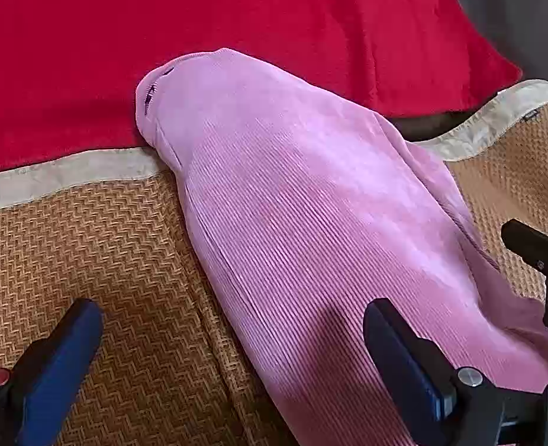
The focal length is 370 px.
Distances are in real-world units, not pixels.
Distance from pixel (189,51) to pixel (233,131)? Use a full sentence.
Pixel (233,131) and pixel (189,51) sit about 0.177m from each other.
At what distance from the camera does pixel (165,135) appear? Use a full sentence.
The depth at pixel (165,135) is 0.228m.
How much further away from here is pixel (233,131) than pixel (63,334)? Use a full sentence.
Seen from the camera, pixel (233,131) lies further off than pixel (63,334) by about 0.102m.
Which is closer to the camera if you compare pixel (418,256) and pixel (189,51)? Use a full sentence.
Between pixel (418,256) and pixel (189,51), the one more in the foreground is pixel (418,256).
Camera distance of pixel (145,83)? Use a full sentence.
The depth at pixel (145,83) is 0.249m.
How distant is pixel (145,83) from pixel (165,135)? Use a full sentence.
The direct distance between pixel (165,135) and pixel (145,83) works out to 0.059m.
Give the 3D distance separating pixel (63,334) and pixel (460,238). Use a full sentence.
Taking depth into account, pixel (63,334) and pixel (460,238) are 0.192m apart.
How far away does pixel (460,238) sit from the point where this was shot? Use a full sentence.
Pixel (460,238) lies at roughly 0.184m from the camera.
